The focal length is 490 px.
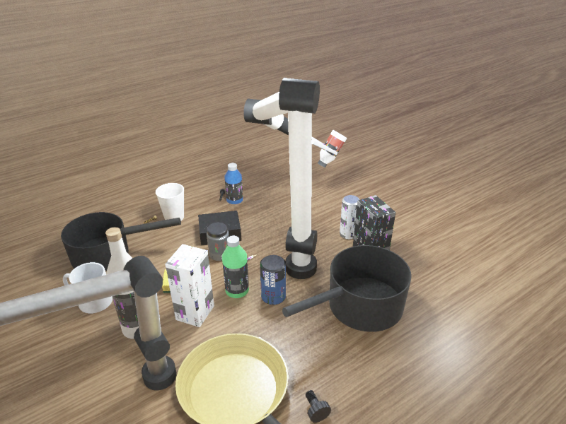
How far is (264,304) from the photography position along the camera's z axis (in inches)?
50.46

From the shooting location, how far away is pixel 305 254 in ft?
4.359

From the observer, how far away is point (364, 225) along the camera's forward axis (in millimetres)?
1365

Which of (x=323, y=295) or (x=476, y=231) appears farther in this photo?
(x=476, y=231)

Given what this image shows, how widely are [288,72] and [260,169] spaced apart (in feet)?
3.515

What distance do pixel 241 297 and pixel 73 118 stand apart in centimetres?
142.2

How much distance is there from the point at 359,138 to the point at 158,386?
1.354 metres

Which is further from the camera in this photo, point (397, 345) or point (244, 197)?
point (244, 197)

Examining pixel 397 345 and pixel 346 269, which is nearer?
pixel 397 345

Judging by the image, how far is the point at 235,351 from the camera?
1.145 meters

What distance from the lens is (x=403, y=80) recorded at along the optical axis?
2.607 meters

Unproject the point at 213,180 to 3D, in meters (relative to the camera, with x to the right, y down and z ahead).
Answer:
(-0.255, -0.115, 1.788)

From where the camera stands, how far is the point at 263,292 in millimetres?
1265

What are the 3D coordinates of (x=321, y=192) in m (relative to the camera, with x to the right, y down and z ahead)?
(0.136, -0.068, 1.719)

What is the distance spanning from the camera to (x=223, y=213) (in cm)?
153.6

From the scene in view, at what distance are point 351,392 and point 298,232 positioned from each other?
41.4cm

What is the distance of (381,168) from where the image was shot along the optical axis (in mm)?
1854
